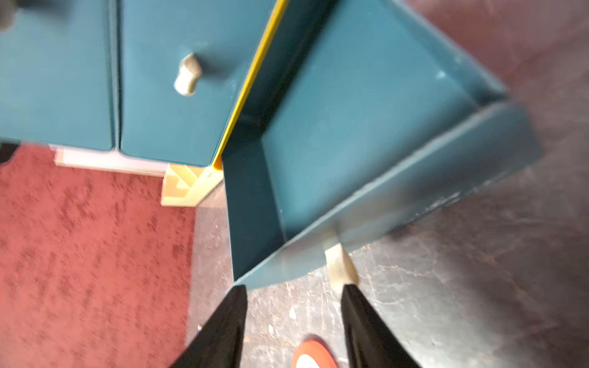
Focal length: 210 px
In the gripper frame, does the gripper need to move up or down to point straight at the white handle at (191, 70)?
up
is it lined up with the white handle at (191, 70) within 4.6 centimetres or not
no
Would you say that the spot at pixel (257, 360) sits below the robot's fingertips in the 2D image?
yes
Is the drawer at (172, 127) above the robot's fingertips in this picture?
yes
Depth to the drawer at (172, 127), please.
16.3 centimetres
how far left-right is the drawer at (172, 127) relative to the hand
left: 9.4 centimetres
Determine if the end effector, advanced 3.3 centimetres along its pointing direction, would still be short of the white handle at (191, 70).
yes
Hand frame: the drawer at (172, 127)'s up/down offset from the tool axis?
up: 5.0 centimetres
